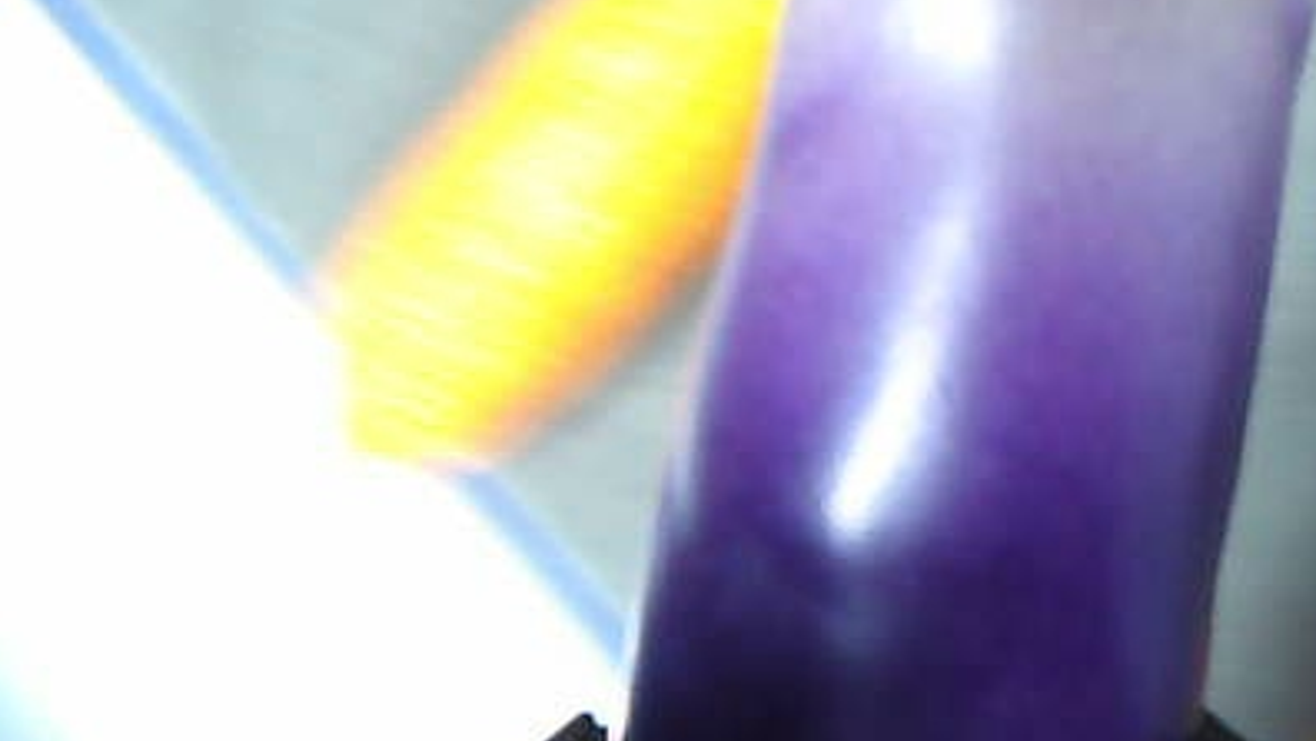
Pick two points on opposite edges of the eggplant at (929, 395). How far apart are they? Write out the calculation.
Real span ≈ 3.3 cm
Endpoints: (702, 363), (1242, 441)
Span in pixels = √((1242 − 702)² + (441 − 363)²) = 546 px
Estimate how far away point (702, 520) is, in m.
0.086
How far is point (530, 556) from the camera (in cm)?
29.2
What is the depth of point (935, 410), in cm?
8.1
